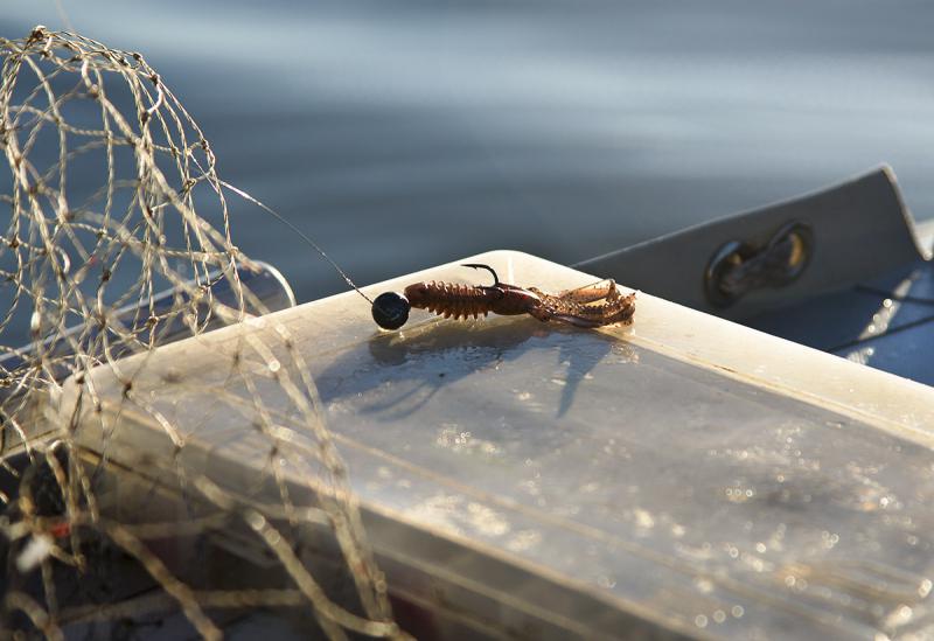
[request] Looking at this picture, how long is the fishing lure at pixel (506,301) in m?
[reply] Maybe 0.080 meters.
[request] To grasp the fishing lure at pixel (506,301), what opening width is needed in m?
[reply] Something like 0.014 meters.
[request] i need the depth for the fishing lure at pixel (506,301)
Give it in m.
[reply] I'd estimate 0.589 meters.
